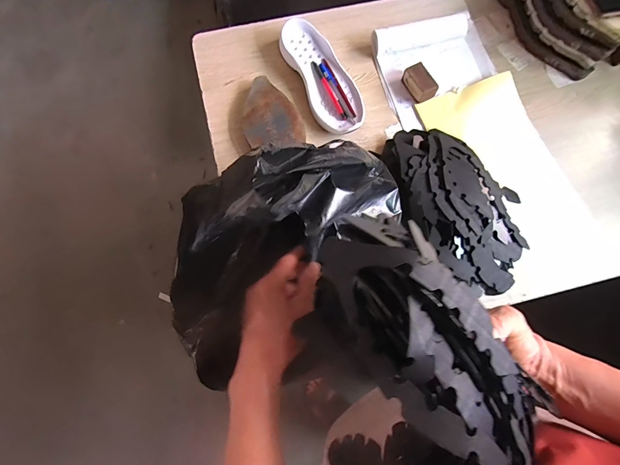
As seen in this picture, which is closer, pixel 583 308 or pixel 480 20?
pixel 480 20

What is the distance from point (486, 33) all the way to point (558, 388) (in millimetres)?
719

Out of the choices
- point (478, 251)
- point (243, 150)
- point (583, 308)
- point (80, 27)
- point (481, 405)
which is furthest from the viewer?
point (80, 27)

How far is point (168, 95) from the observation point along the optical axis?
1.344 metres

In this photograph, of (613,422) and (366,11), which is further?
(366,11)

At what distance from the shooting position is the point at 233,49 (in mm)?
691

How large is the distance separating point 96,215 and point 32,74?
0.755 meters

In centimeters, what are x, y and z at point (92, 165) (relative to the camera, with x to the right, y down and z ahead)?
(-87.7, -27.0, 135.7)

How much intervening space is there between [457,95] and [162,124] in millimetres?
1140

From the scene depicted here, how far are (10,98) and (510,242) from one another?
1927mm

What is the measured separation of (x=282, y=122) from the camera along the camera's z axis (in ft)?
2.071

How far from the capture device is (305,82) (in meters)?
0.658

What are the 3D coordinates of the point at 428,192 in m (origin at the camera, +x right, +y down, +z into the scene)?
(0.200, -0.068, 0.568)

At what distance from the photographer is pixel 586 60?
2.131ft

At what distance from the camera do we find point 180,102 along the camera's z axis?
4.393 feet

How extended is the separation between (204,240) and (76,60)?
1636mm

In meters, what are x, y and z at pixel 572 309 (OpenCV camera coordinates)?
(1.085, 0.319, 1.394)

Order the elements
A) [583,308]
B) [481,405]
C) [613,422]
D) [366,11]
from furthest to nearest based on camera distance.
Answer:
[583,308] > [366,11] > [613,422] > [481,405]

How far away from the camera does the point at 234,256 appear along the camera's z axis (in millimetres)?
442

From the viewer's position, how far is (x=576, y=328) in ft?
4.629

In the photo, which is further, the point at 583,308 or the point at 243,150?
the point at 583,308

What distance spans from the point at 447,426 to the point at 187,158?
4.497ft

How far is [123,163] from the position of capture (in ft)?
4.476
